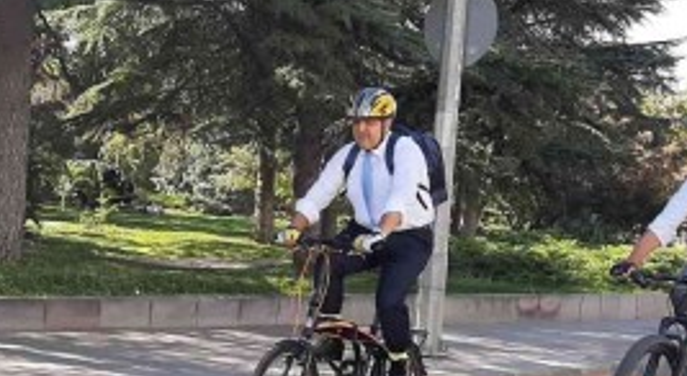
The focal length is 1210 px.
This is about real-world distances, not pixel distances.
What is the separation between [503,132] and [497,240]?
236 inches

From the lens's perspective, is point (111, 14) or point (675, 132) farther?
point (675, 132)

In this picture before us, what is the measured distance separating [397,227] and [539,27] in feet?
53.7

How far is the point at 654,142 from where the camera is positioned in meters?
25.9

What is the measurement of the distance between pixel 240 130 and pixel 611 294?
6.28m

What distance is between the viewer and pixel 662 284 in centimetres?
676

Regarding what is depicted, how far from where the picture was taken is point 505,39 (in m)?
18.0

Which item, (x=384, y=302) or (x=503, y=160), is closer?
(x=384, y=302)

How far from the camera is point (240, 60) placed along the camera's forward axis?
15.1 meters

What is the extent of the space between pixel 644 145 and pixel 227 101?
13.5m

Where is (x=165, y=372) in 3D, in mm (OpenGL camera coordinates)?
(-1289, -1335, -8702)

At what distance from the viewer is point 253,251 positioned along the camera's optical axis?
951 inches

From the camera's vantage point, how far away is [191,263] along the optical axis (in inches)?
711

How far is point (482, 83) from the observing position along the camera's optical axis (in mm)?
16369

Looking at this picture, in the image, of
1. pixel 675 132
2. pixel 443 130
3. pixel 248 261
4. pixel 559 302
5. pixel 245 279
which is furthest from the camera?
pixel 675 132

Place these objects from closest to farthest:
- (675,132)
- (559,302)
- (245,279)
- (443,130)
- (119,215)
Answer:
(443,130) → (245,279) → (559,302) → (675,132) → (119,215)

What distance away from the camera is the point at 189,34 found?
15451mm

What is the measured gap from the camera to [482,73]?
633 inches

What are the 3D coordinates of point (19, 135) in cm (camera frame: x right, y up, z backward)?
(-340, 56, -1265)

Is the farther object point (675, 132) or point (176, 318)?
point (675, 132)

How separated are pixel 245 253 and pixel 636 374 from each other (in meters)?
17.3

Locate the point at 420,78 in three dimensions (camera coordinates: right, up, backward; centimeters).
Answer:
(102, 144, -1639)

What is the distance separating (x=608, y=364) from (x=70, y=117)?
1010 cm
